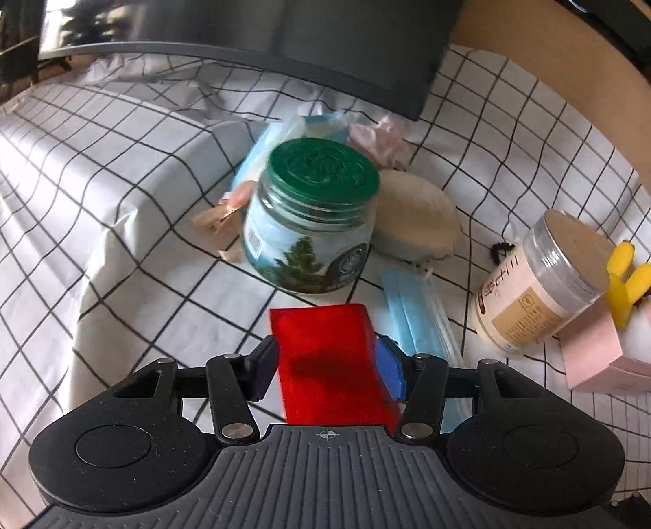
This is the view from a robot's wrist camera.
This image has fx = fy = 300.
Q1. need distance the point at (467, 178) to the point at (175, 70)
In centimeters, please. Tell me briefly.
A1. Looks like 40 cm.

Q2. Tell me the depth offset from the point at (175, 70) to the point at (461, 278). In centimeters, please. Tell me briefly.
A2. That's about -5 cm.

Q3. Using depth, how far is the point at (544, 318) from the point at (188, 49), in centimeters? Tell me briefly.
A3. It comes to 44 cm.

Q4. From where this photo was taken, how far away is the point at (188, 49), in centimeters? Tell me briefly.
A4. About 26 cm from the camera.

